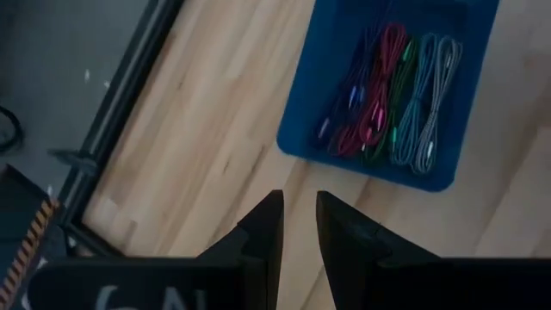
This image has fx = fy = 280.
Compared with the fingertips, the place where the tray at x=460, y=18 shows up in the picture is higher.
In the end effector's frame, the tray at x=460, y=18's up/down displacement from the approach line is 0.101 meters up.
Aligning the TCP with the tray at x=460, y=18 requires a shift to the right.
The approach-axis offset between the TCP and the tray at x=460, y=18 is 0.288 meters.
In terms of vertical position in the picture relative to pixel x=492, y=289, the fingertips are further up.
